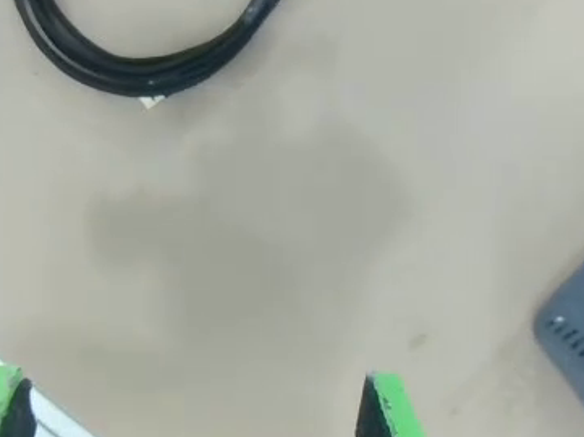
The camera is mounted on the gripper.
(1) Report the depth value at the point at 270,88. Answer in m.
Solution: 0.331 meters
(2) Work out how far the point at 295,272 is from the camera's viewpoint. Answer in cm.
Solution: 34.9 centimeters
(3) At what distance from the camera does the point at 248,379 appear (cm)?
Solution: 35.8 centimeters
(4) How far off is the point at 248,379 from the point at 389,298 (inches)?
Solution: 4.0 inches
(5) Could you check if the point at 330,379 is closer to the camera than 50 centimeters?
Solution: Yes
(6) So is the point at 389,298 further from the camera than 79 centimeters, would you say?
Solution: No
